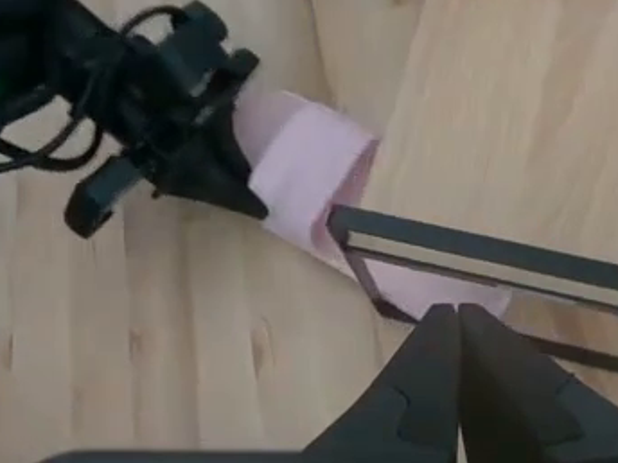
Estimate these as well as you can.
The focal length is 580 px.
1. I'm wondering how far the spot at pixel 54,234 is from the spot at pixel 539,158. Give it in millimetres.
400 millimetres.
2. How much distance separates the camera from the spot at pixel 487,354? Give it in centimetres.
8.0 centimetres.
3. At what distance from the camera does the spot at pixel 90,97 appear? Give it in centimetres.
38.2 centimetres.
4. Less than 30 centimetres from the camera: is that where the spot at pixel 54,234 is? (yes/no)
No.
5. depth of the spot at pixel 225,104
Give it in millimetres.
412 millimetres.
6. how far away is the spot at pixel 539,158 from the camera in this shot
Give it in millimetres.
278 millimetres.
